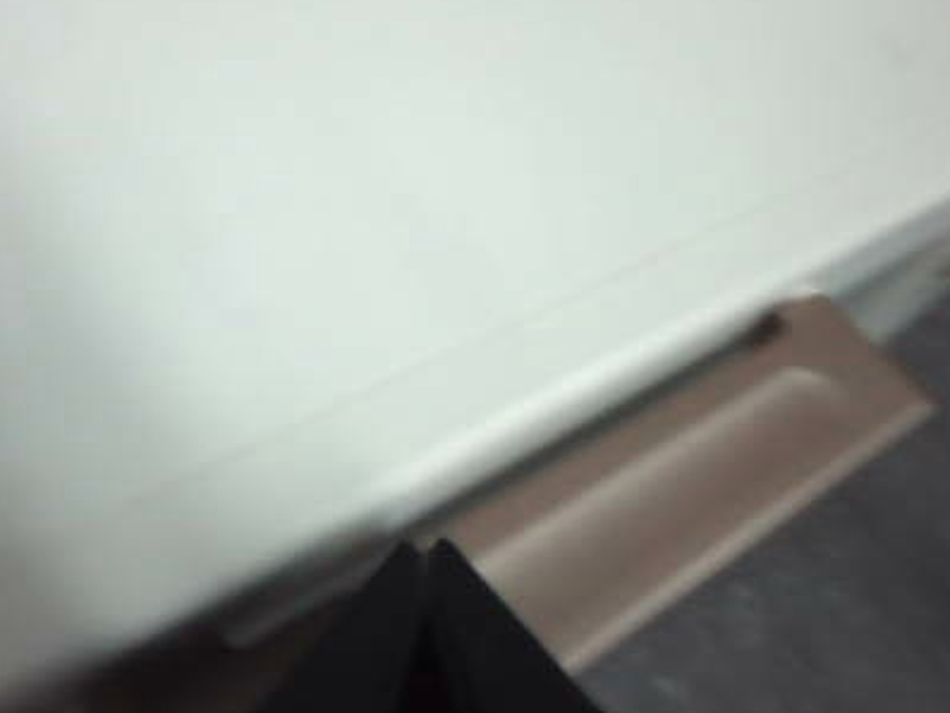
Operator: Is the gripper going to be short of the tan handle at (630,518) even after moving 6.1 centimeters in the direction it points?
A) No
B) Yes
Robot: A
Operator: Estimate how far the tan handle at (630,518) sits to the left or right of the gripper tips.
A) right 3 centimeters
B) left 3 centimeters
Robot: A
